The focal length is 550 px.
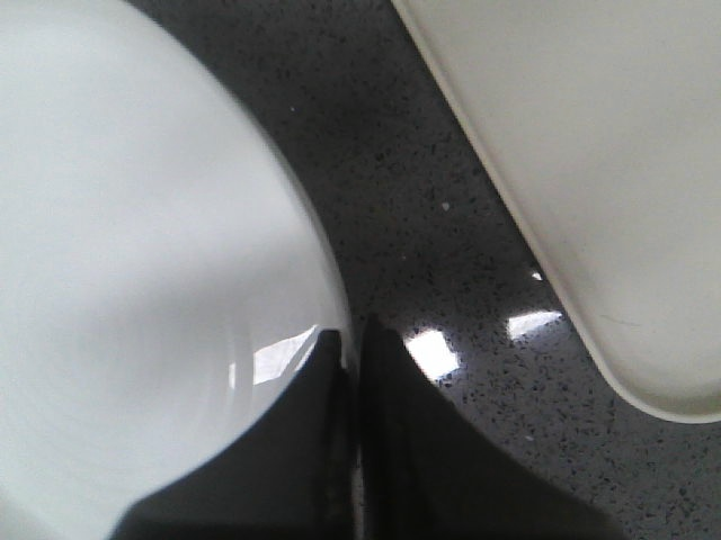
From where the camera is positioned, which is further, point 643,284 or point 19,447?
point 643,284

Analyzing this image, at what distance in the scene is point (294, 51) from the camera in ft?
0.709

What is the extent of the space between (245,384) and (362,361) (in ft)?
0.182

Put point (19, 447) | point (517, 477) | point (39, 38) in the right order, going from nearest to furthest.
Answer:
point (517, 477) → point (39, 38) → point (19, 447)

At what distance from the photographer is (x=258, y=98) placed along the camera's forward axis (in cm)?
22.0

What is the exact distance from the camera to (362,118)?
0.214 meters

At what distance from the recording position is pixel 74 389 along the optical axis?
0.167 metres

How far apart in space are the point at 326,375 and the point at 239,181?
0.063 meters

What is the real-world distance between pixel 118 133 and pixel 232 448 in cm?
9.6

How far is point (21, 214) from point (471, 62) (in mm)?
155

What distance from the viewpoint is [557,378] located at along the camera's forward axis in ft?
0.688

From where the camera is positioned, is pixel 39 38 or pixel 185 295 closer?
pixel 39 38

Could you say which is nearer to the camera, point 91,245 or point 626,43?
point 91,245

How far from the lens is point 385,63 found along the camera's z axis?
0.695 feet

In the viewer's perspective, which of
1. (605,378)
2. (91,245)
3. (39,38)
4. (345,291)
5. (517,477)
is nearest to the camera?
(517,477)

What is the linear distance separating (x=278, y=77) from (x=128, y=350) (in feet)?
0.385

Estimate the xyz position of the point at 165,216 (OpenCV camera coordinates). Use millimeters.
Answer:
(-52, -8, 147)

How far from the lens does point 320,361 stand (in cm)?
10.5

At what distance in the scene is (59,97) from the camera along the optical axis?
5.37 inches

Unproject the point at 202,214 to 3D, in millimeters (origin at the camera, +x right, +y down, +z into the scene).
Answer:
(-42, -8, 146)

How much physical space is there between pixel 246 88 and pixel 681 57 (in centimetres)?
15.9

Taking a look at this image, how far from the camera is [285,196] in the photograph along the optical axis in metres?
0.195

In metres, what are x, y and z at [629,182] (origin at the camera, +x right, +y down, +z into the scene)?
(0.096, -0.022, 0.199)
